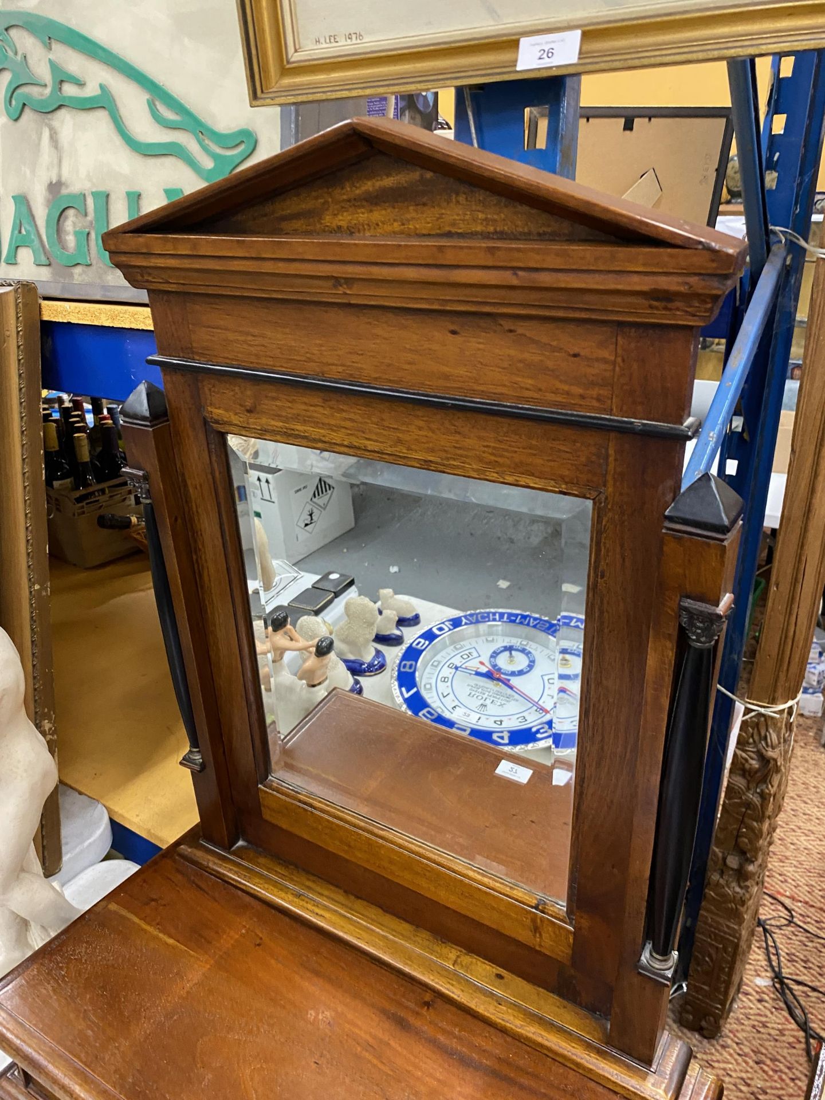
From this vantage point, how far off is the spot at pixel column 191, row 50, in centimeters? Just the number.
103.1

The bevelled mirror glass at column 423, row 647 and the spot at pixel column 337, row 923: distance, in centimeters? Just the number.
24.6

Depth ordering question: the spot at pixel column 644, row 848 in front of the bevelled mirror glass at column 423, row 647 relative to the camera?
yes

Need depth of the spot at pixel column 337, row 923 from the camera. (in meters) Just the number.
0.821

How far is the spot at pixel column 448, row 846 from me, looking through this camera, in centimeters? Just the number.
78.7

